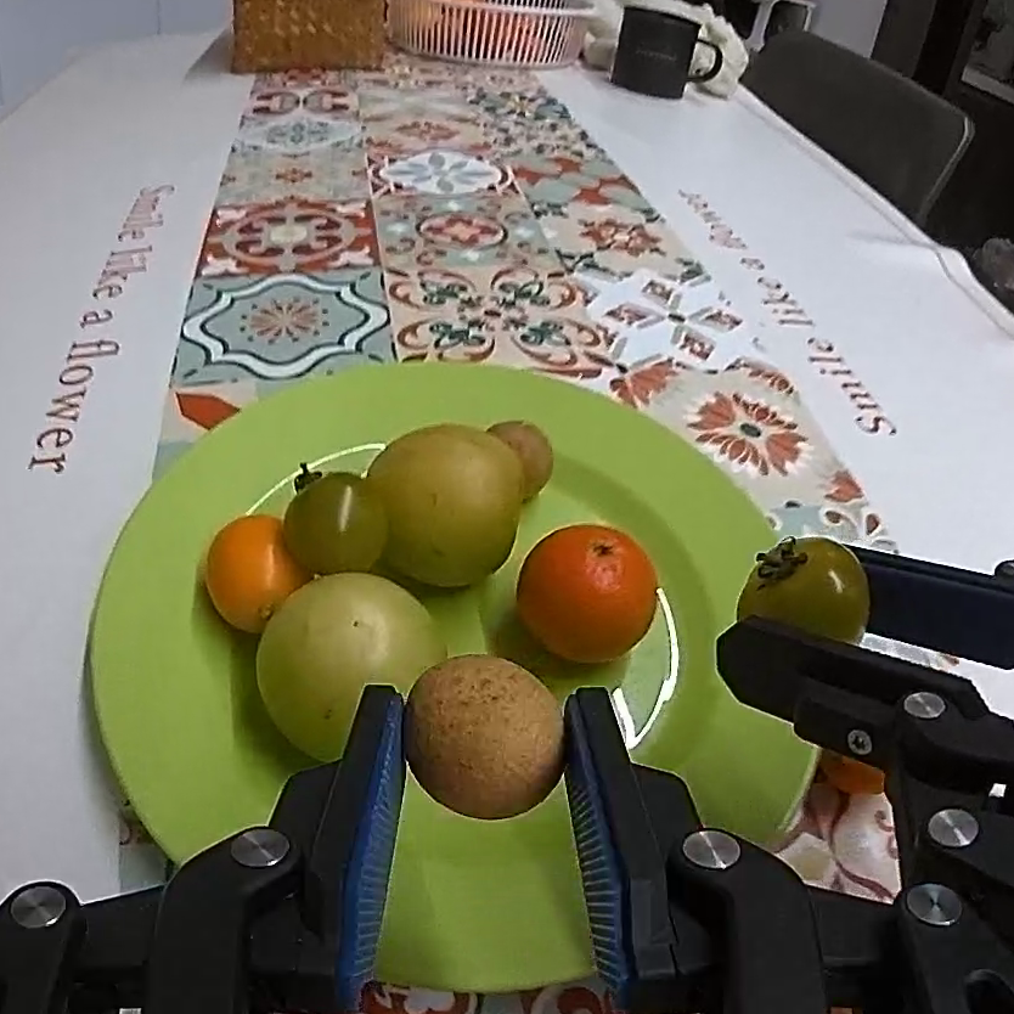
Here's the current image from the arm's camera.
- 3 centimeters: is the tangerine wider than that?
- yes
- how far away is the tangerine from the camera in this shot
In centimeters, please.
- The depth of the tangerine is 20.2 centimeters.
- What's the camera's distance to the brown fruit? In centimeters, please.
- The range from the camera to the brown fruit is 10.2 centimeters.
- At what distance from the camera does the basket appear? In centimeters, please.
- The photo places the basket at a depth of 65.1 centimeters.
